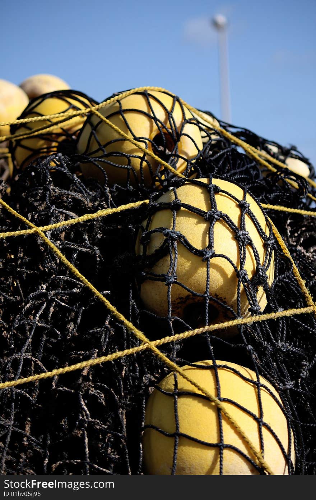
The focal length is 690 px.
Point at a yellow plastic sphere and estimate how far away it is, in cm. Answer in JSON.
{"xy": [208, 423], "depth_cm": 92.2}
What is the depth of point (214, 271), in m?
1.008
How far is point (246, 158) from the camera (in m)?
1.365
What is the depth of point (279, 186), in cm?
133.9
